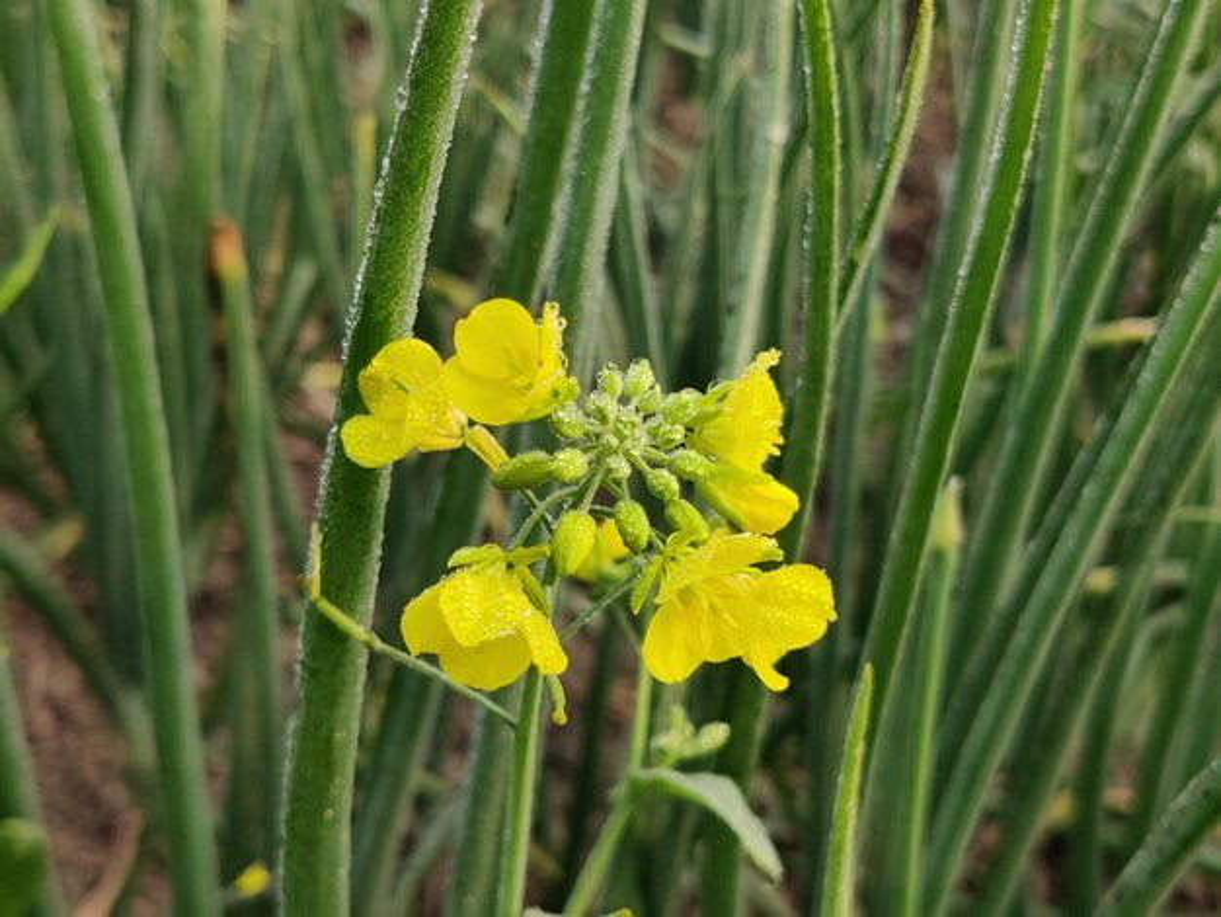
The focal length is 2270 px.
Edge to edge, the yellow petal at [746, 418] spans 0.7 cm.
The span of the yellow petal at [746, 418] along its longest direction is 1.3 cm.
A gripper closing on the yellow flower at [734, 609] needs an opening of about 1.9 cm.
